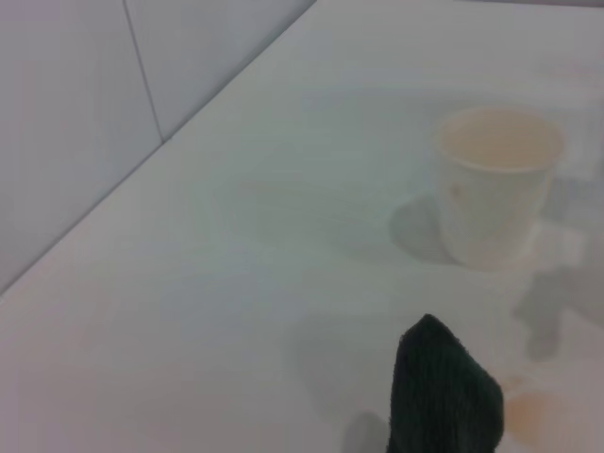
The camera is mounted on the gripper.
Q1. Guess the length of the cup seen at (500,155).
A1. 9.8 cm

